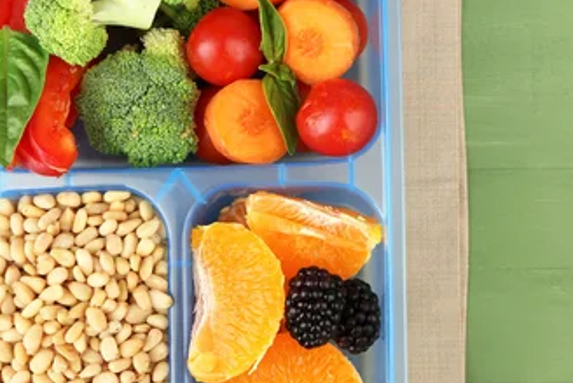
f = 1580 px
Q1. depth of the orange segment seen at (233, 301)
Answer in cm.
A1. Looks like 54 cm.

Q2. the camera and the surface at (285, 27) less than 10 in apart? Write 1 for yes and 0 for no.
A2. 0

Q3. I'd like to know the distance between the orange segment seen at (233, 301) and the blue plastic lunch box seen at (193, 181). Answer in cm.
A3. Around 5 cm, point to point.

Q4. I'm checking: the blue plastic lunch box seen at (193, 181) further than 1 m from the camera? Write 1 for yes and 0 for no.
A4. 0

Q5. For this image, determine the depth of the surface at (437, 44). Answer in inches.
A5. 24 in, roughly.

